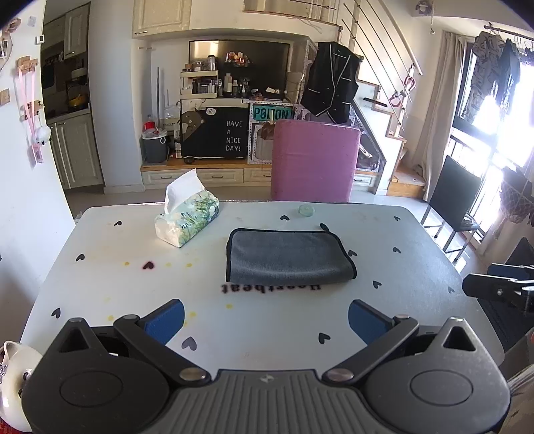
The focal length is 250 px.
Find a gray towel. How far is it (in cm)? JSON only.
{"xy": [260, 256], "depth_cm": 57.6}
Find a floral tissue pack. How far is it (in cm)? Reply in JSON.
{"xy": [192, 207], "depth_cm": 60.4}
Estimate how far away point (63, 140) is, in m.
1.640
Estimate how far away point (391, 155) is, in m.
2.224
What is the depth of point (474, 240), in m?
1.952
